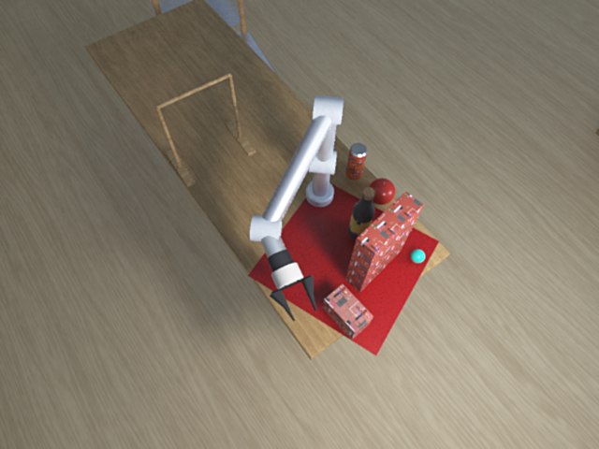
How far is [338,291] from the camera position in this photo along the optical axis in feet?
3.907

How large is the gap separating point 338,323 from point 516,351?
117.3 centimetres

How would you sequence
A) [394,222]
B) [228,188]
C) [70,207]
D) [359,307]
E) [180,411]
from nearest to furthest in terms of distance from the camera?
[394,222] < [359,307] < [228,188] < [180,411] < [70,207]

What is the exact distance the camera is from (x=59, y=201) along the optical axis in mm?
2297

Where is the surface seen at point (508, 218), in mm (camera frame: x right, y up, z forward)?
(1070, 31, 2281)

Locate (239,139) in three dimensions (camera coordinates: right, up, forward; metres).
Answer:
(-0.204, 0.286, 1.508)

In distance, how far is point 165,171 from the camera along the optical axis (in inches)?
94.15

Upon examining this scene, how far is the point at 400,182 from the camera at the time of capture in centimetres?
237.5

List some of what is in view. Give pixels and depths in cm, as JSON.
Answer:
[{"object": "can", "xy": [356, 161], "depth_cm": 135.6}, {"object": "bottle", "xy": [362, 214], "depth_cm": 121.5}, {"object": "box", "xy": [347, 311], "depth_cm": 116.5}]

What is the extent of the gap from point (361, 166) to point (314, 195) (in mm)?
171

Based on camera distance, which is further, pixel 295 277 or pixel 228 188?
pixel 228 188

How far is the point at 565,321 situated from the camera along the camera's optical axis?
80.02 inches

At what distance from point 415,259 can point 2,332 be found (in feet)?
6.005

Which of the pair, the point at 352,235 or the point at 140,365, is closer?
the point at 352,235

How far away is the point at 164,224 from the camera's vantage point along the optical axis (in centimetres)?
224.0

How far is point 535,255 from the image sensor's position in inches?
85.99

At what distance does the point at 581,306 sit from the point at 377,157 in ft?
3.987

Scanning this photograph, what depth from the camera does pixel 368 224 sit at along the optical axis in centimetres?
126.3
